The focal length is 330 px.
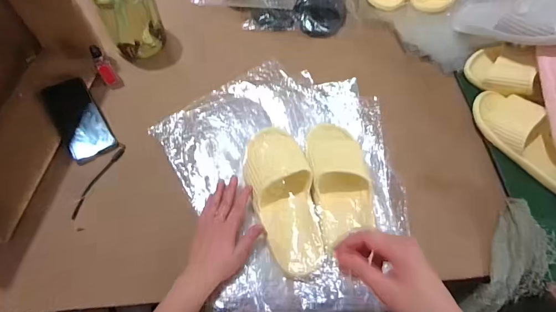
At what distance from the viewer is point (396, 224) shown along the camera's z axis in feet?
1.888

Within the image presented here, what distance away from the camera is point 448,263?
59.0 centimetres

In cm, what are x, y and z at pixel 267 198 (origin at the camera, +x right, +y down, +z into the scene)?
(-1.7, 6.8, 53.7)

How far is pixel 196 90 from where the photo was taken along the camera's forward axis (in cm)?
72.7

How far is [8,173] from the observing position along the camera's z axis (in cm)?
63.2

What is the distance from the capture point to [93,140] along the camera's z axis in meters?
0.614

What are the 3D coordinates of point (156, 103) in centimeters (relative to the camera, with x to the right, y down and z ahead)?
(-25.3, -10.9, 69.2)

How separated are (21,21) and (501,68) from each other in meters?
0.982

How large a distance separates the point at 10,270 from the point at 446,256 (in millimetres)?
723

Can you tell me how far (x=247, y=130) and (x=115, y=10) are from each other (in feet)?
1.110

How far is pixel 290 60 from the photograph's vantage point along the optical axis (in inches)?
29.40

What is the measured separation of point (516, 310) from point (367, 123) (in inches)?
26.31

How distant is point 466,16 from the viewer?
2.573 ft

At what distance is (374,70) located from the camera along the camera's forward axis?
71.5 cm

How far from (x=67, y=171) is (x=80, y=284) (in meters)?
0.196

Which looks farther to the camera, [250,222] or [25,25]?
[25,25]

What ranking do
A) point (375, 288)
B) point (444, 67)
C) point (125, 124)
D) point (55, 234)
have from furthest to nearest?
point (444, 67) > point (125, 124) > point (55, 234) > point (375, 288)

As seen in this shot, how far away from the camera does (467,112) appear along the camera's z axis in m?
0.678

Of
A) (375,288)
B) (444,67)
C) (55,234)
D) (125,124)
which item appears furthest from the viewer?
(444,67)

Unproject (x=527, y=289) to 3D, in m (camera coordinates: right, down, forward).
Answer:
(0.424, 0.227, 0.565)

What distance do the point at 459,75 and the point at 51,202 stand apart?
33.48 inches

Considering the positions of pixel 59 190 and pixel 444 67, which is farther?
pixel 444 67

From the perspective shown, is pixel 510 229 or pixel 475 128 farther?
pixel 475 128
